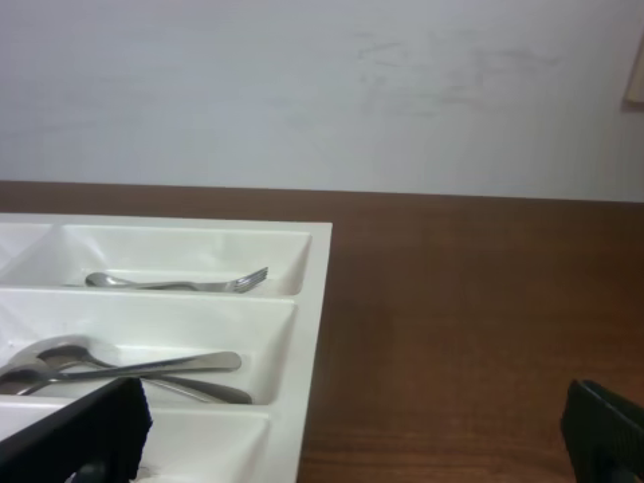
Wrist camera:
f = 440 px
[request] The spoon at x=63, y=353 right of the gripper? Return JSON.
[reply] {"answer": false}
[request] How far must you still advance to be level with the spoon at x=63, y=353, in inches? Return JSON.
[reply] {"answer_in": 7.3}
